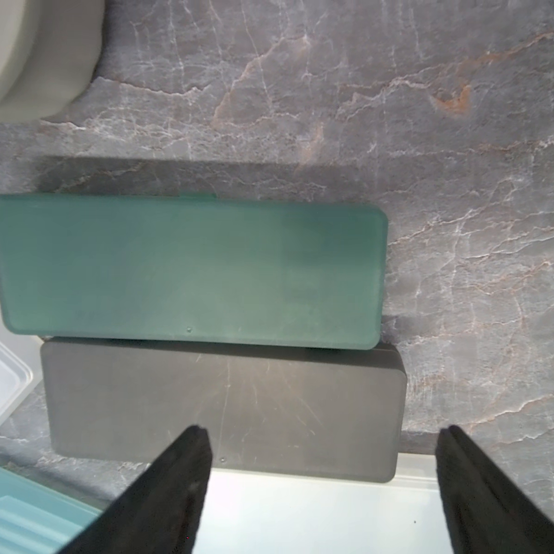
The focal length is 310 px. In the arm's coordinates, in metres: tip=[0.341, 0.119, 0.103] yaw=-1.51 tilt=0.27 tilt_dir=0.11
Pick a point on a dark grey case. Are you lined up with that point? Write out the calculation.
Dark grey case: pixel (298, 410)
Where the gripper would land: (322, 352)
Gap right in the picture ~ -0.013 m
Gap up in the picture ~ -0.030 m
Picture right, in the arm's axes = (cos(yaw), sin(yaw)) = (cos(-1.51), sin(-1.51)) = (0.061, -0.998)
Picture up, in the arm's axes = (-sin(yaw), cos(yaw)) = (0.998, 0.061)
Move = gap right * picture right + gap up * picture up = -0.013 * (0.061, -0.998) + (-0.030) * (0.998, 0.061) = (-0.031, 0.011) m
Target = tip + move = (0.341, 0.119) + (-0.031, 0.011) = (0.310, 0.130) m
Distance to move = sqrt((-0.031)**2 + 0.011**2) = 0.033 m
Lined up (within 0.02 m)? 0.033 >= 0.02, so no
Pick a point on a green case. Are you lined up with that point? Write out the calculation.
Green case: pixel (212, 270)
Where the gripper would land: (322, 352)
Gap right in the picture ~ -0.054 m
Gap up in the picture ~ 0.040 m
Picture right, in the arm's axes = (cos(yaw), sin(yaw)) = (cos(-1.51), sin(-1.51)) = (0.061, -0.998)
Picture up, in the arm's axes = (-sin(yaw), cos(yaw)) = (0.998, 0.061)
Move = gap right * picture right + gap up * picture up = -0.054 * (0.061, -0.998) + 0.040 * (0.998, 0.061) = (0.037, 0.056) m
Target = tip + move = (0.341, 0.119) + (0.037, 0.056) = (0.378, 0.175) m
Distance to move = sqrt(0.037**2 + 0.056**2) = 0.067 m
Lined up (within 0.02 m)? 0.067 >= 0.02, so no
